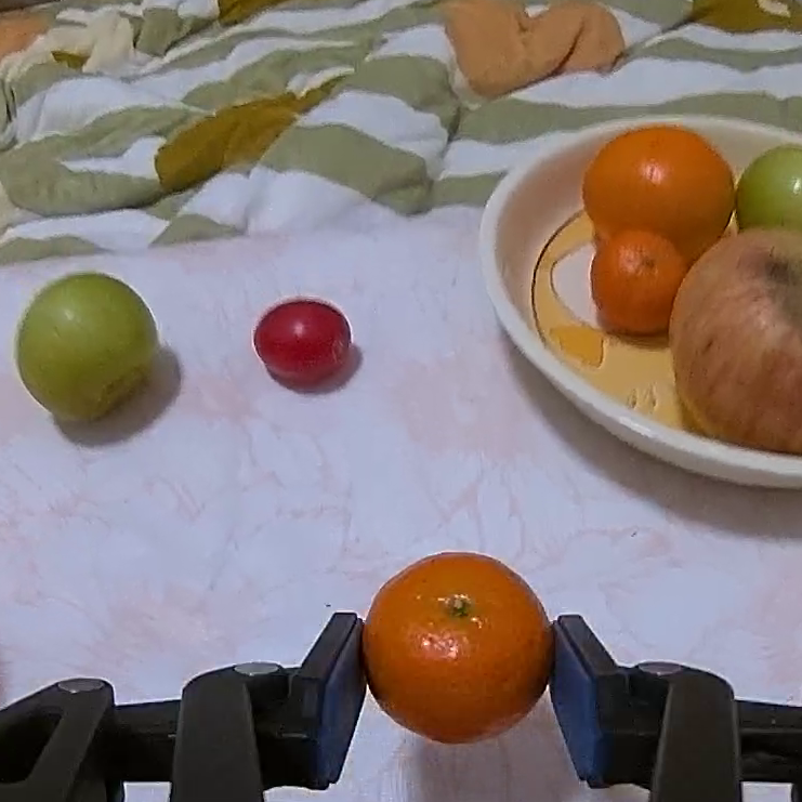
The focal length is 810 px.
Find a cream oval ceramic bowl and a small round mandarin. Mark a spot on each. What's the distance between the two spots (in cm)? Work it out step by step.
Cream oval ceramic bowl: at (756, 456), depth ≈ 21.6 cm
Small round mandarin: at (458, 645), depth ≈ 12.7 cm
Difference in the image plane ≈ 8.9 cm
Depth difference = 21.6 - 12.7 = 8.9 cm
Total distance = √(difference in the image plane² + depth difference²) = √(8.9² + 8.9²) = 12.6 cm
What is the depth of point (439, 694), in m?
0.126
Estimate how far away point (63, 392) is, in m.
0.260
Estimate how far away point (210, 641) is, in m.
0.227
